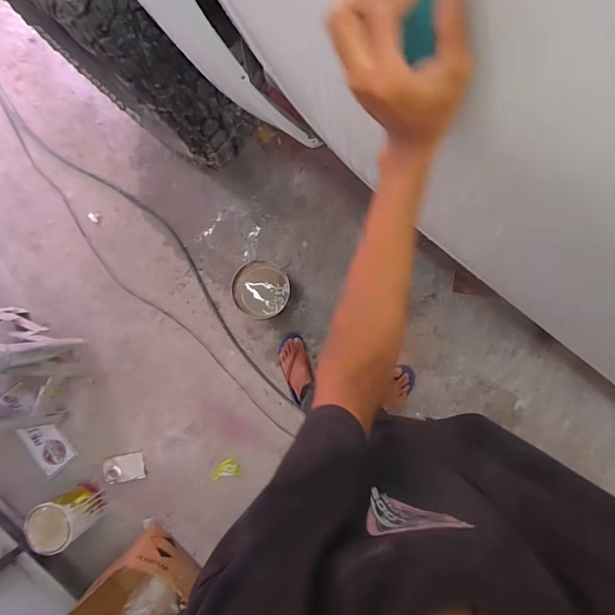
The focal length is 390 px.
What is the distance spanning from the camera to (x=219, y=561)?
0.828 ft

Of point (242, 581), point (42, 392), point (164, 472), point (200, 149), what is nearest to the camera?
point (242, 581)

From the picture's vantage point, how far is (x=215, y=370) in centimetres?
158.8

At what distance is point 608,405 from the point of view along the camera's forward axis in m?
1.424

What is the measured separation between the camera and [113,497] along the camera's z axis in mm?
1592

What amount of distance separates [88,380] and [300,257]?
982mm

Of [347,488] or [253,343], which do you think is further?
[253,343]

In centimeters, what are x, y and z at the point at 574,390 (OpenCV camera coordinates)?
(97.7, 30.3, 143.9)

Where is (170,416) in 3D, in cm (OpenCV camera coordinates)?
(-55.9, 44.7, 161.1)

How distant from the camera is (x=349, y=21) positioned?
0.298 meters

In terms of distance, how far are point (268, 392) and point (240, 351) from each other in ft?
0.648

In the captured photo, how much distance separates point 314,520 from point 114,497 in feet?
5.427

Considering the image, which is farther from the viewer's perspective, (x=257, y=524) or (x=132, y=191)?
(x=132, y=191)

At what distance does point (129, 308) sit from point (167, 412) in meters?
0.459

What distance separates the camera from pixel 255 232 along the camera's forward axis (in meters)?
1.574

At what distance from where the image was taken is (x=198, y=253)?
5.222 feet

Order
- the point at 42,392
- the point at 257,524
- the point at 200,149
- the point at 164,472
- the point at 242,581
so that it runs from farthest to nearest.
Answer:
the point at 164,472
the point at 42,392
the point at 200,149
the point at 257,524
the point at 242,581

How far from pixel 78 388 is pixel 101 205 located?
755mm

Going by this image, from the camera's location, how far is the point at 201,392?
160.6 centimetres

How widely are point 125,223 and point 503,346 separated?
158.3cm

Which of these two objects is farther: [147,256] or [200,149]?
[147,256]

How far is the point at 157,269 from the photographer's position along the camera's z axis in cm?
159.4

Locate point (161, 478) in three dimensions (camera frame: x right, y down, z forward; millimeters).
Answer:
(-592, 695, 1595)
